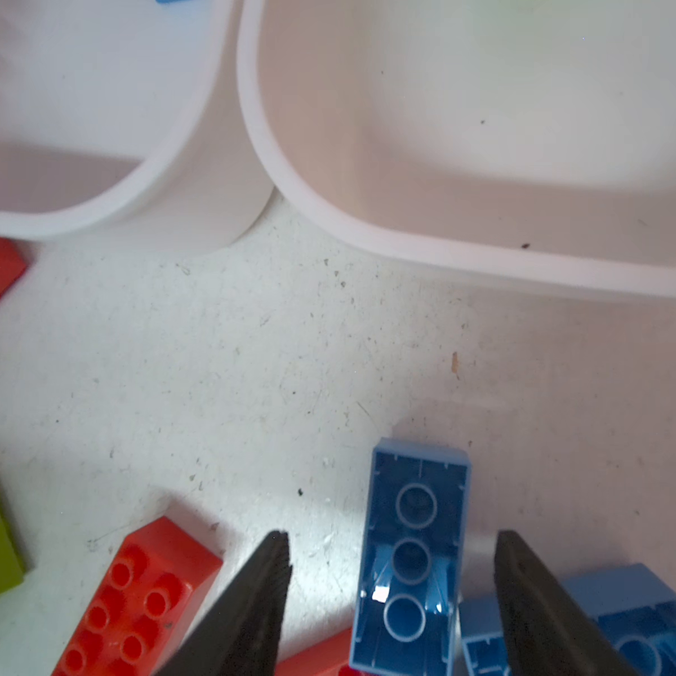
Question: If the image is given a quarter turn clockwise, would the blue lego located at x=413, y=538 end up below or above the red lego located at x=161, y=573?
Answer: Below

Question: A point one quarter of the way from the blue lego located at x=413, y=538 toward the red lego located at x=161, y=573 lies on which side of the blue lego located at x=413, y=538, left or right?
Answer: Left

